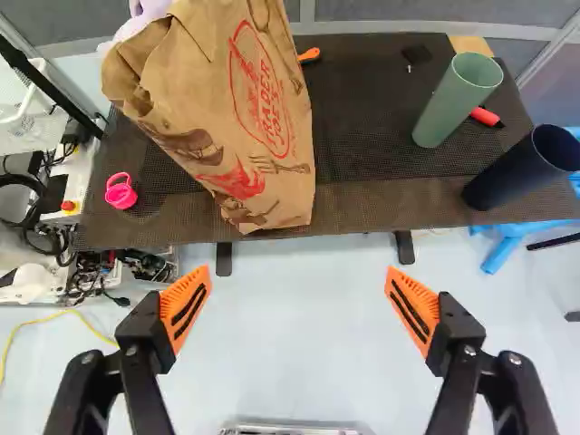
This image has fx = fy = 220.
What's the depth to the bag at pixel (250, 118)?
29.3 centimeters
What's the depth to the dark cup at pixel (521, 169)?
33.9 centimeters
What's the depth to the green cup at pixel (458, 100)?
37.9 centimeters
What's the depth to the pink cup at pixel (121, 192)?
44.6 centimeters
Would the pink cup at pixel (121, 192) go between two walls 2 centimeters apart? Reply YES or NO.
NO
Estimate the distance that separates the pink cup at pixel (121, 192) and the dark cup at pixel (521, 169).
73.6 centimeters
